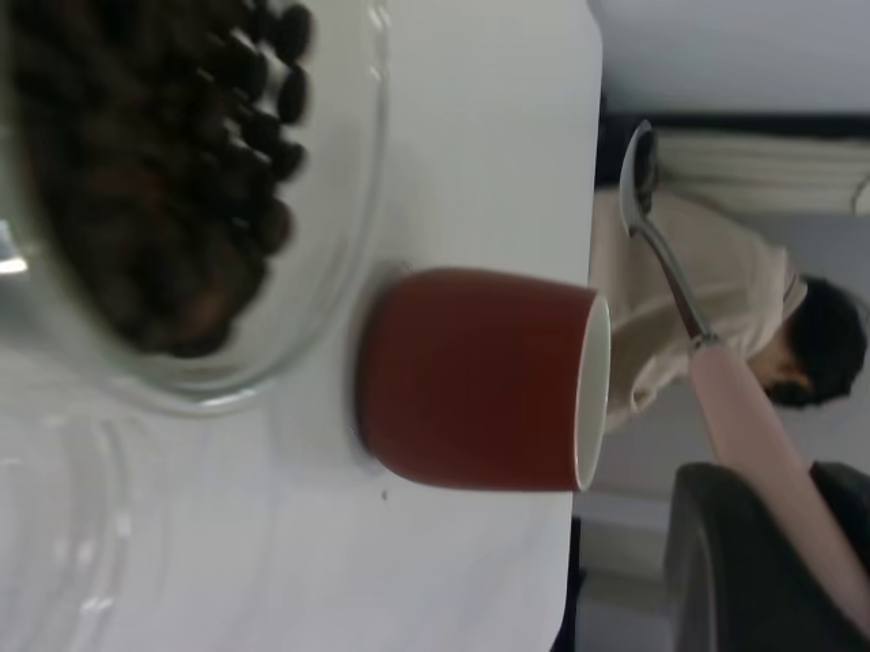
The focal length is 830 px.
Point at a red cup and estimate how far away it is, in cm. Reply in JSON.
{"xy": [484, 367], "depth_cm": 30.0}
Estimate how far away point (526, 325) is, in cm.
30.2
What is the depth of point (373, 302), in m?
0.33
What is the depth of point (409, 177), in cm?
36.3
